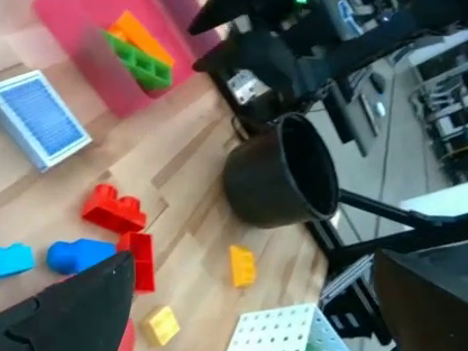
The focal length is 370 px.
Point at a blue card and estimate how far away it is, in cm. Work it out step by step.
Pixel: (38, 119)
Edge pixels: (6, 80), (65, 157)
Size in pixels = sqrt((65 - 6)^2 + (157 - 80)^2) = 97 px
Real size ≈ 9.2 cm
Distance = focal length * real size / size in pixels = 370 * 9.2 / 97 = 35.1 cm
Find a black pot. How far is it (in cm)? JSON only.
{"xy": [284, 174], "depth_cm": 49.4}
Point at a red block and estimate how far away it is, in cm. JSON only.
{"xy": [112, 209], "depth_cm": 38.3}
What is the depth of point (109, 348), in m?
0.088
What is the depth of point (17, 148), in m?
0.359
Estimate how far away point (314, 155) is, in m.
0.631
